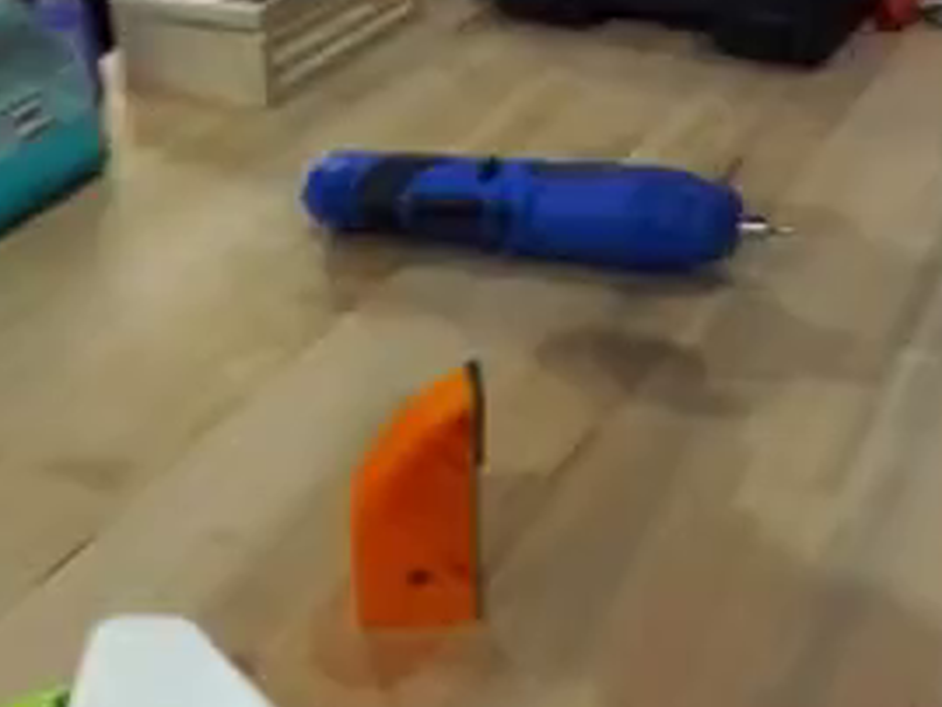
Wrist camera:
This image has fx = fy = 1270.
the screwdriver at (639, 218) real width:
4.3 centimeters
the screwdriver at (639, 218) camera range:
56.9 centimeters
longest side of the screwdriver at (639, 218):
22.6 centimeters
